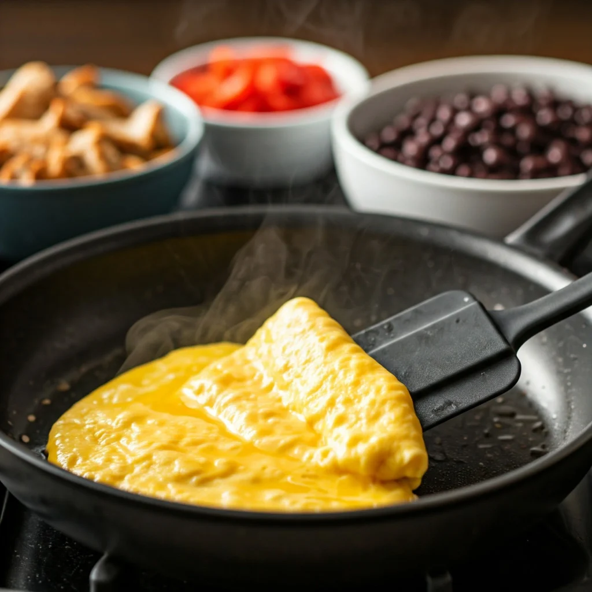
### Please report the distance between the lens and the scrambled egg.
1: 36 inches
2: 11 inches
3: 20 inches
3: 20 inches

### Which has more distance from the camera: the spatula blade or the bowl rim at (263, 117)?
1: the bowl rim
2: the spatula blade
1: the bowl rim

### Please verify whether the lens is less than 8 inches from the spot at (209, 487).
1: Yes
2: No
2: No

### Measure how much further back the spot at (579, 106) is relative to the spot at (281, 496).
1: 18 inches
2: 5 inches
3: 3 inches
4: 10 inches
4: 10 inches

